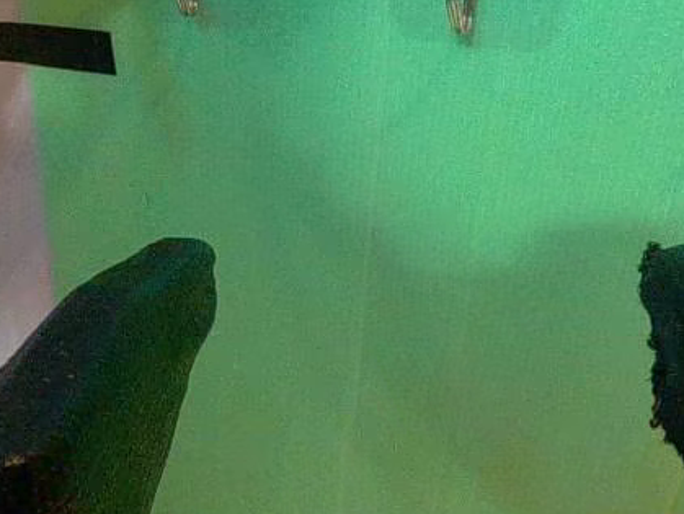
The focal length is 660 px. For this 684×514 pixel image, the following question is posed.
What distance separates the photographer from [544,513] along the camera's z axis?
246 mm

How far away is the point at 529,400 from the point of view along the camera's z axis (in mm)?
231

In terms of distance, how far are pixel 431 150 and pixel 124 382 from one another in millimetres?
159

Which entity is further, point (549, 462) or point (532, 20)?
point (549, 462)

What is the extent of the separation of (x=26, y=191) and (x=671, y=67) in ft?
0.946

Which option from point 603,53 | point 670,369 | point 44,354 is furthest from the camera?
point 603,53

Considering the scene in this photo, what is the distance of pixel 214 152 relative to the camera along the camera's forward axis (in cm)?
25.7

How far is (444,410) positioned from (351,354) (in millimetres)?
41

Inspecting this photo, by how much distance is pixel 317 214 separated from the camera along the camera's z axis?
245mm

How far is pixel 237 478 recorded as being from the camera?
0.324 meters

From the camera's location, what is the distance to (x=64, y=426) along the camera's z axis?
64 millimetres

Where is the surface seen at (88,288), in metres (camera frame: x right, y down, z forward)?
(-0.032, 0.004, 0.086)

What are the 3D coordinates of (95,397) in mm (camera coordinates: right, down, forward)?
(-24, 14, 68)

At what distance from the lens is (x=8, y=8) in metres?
0.287

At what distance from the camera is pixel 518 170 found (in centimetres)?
20.4

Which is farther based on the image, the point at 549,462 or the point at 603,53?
the point at 549,462

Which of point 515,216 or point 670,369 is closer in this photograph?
point 670,369

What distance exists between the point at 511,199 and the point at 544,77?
40 millimetres

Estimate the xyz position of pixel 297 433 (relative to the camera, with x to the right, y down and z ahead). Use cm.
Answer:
(-1.8, 7.5, 29.3)

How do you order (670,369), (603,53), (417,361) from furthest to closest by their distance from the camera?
(417,361), (603,53), (670,369)

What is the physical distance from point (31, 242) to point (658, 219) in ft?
0.957

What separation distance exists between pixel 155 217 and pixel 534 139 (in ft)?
0.541

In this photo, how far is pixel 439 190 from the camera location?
8.59 inches
